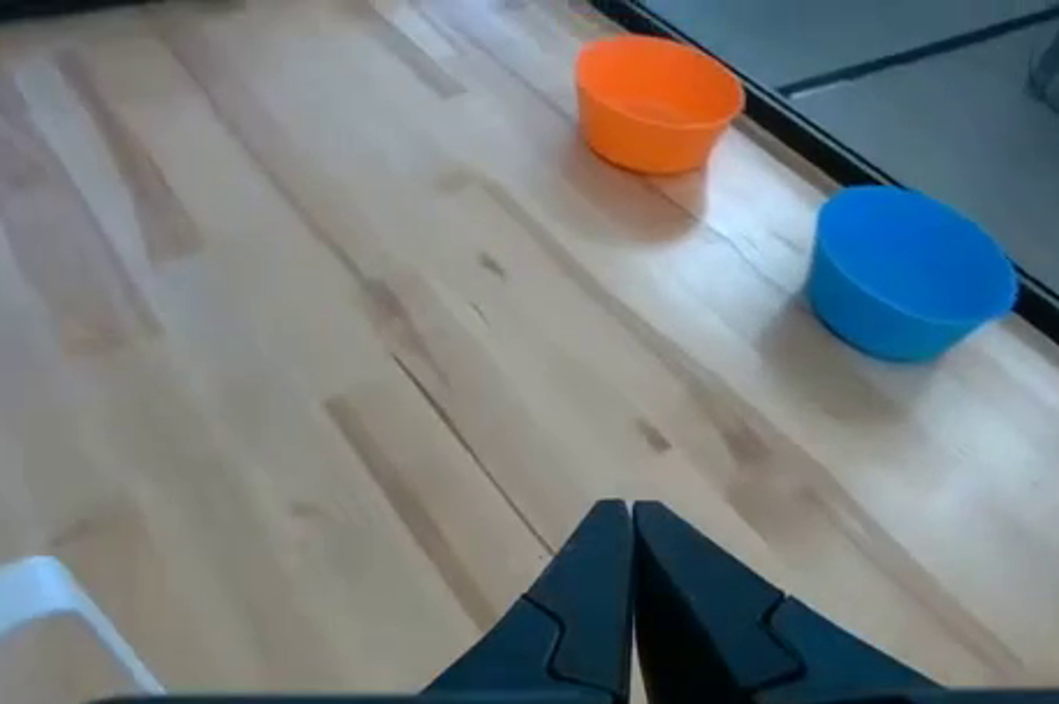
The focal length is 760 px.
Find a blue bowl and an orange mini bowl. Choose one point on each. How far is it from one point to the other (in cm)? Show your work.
Blue bowl: at (911, 281), depth ≈ 47.4 cm
Orange mini bowl: at (659, 93), depth ≈ 56.2 cm
Gap in the image plane ≈ 21.6 cm
Depth gap = 56.2 - 47.4 = 8.8 cm
Straight-line distance = √(gap in the image plane² + depth gap²) = √(21.6² + 8.8²) = 23.3 cm
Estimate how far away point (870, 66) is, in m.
2.67
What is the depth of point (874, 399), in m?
0.42
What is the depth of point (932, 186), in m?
2.23
